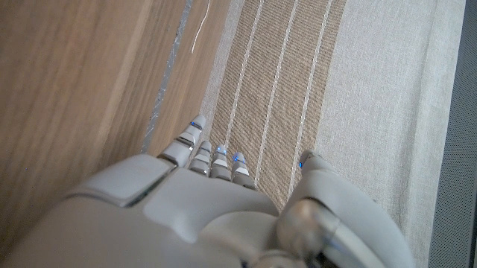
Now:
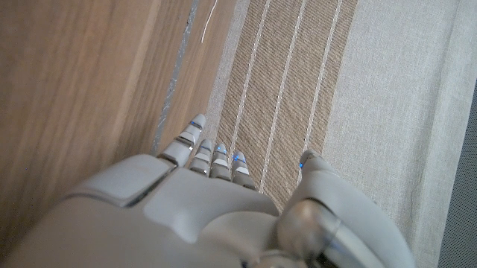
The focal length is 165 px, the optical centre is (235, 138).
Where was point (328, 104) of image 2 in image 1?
[317, 113]
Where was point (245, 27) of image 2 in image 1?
[236, 38]
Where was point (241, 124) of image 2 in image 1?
[232, 132]
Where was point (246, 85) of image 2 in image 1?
[237, 94]
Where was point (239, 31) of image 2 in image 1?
[230, 42]
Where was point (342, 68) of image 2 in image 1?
[329, 79]
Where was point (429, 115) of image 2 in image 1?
[412, 122]
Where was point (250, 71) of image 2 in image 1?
[241, 81]
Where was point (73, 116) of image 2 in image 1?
[51, 127]
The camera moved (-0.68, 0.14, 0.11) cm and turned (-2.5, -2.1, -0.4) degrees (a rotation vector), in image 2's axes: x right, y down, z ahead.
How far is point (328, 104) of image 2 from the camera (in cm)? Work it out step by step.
In image 1: (317, 113)
Lens distortion: small
Corrected for the turn = (317, 113) rotated by (2.5, 2.1, 0.4) degrees = (326, 106)
Disparity in x = 326 - 328 = -2 px, too small to triangulate
Depth ≈ 48.6 cm
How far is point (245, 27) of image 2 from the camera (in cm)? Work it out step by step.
In image 1: (236, 38)
Lens distortion: small, but non-square pixels can throw off triangulation
Depth ≈ 48.6 cm
